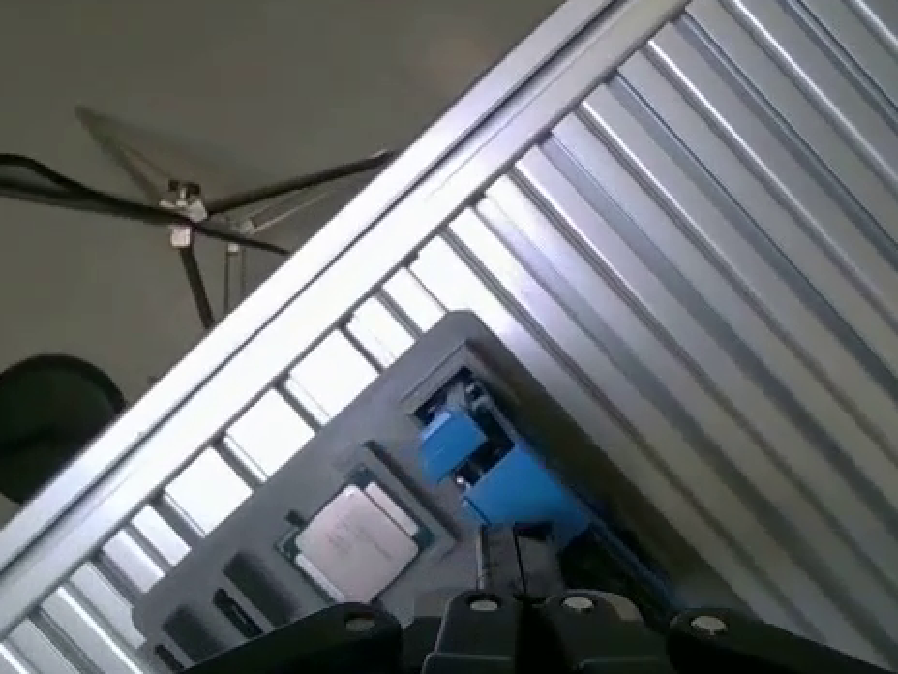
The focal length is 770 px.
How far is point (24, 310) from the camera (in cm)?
119.0
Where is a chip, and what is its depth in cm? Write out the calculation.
Pixel: (351, 537)
Edges: (318, 513), (390, 584)
Apparent size = sqrt((390 - 318)^2 + (584 - 513)^2) = 101 px
Actual size: about 4.4 cm
Depth = focal length * actual size / apparent size = 770 * 4.4 / 101 = 33.5 cm
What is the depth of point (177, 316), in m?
1.18
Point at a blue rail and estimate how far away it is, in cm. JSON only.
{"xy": [521, 494], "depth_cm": 18.4}
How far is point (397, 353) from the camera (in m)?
0.34
